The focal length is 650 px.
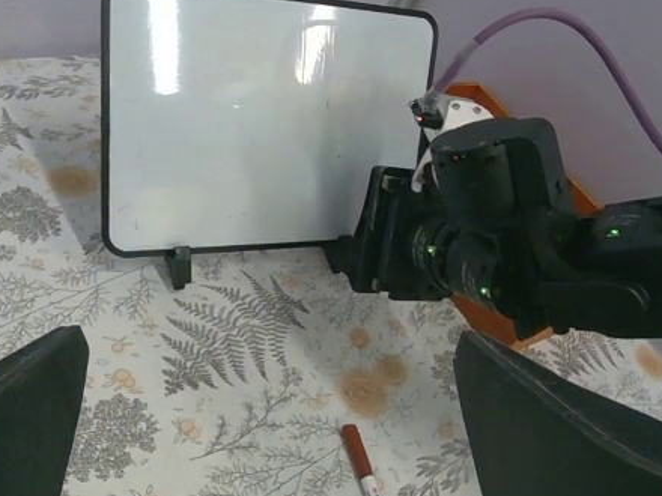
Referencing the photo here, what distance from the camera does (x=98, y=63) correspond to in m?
0.687

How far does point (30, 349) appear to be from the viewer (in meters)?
0.121

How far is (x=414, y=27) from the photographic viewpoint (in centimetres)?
57.8

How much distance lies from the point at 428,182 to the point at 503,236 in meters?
0.099

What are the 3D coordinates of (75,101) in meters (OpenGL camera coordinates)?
(-0.258, 0.148, -0.635)

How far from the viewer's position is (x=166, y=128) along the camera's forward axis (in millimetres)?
492

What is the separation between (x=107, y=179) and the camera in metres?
0.480

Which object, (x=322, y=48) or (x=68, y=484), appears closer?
(x=68, y=484)

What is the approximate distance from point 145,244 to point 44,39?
0.301 metres

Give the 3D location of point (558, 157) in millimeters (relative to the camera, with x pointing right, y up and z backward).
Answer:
(131, 53, -386)

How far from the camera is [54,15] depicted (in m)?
0.645

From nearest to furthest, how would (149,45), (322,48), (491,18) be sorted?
(149,45) < (322,48) < (491,18)

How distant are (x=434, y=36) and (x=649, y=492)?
0.563 meters

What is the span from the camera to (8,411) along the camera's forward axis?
100 millimetres

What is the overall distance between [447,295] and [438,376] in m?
0.103

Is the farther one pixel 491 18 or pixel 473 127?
pixel 491 18

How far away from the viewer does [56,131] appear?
1.956 feet

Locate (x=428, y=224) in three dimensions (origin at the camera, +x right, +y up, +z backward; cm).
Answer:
(6.8, 1.6, -46.9)

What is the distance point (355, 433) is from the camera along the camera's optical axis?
0.499m

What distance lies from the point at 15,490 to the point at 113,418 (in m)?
0.355

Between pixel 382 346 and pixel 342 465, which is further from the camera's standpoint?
pixel 382 346

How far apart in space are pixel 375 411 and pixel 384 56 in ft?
0.995

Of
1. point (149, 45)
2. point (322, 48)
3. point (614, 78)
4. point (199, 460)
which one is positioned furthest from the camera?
point (614, 78)
